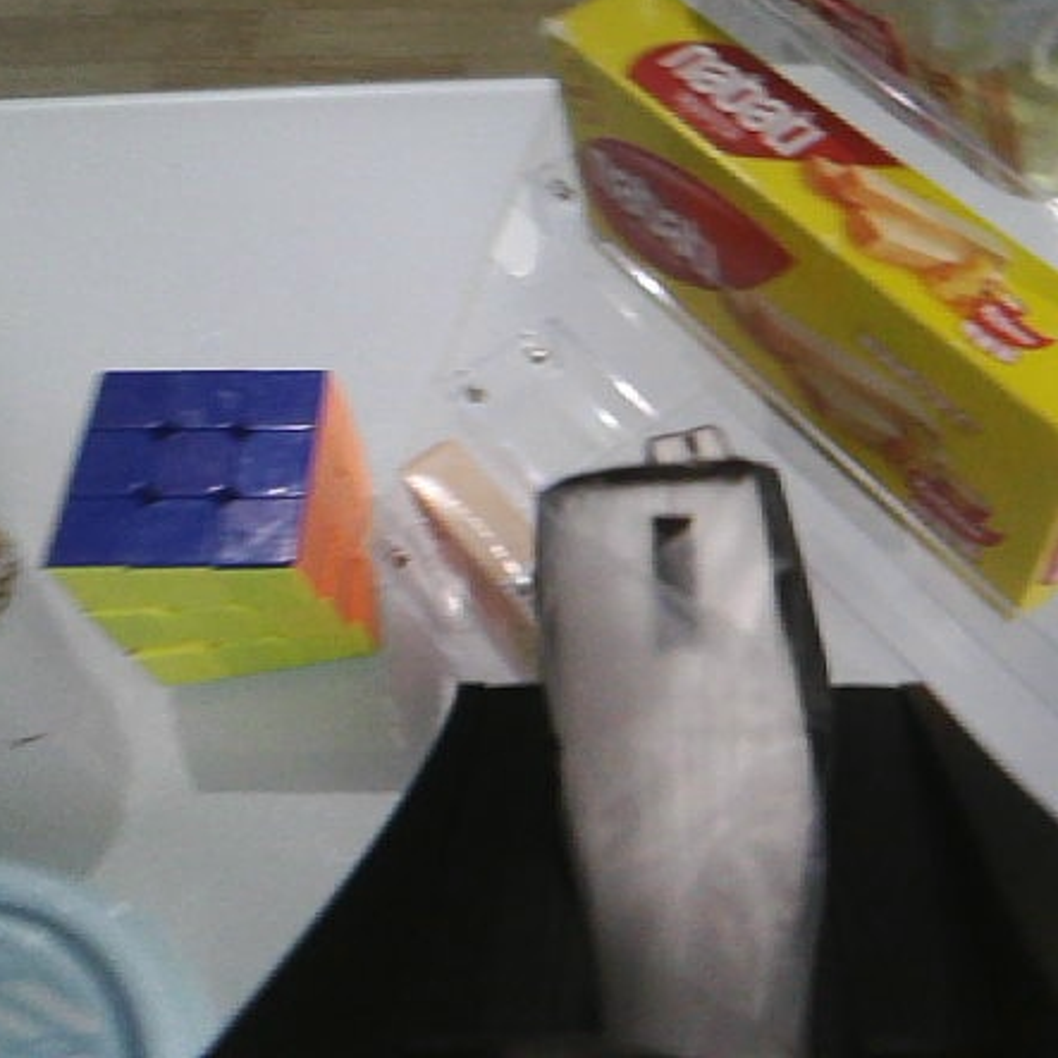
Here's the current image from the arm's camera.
Prompt: What width must the gripper clear to close on the cube at pixel x=213, y=521?
Response: Maybe 114 millimeters.

Prompt: Out of the cube at pixel x=213, y=521 and the yellow-and-red wafer box at pixel x=956, y=366, which one is the farther away?
Response: The more distant is the cube.

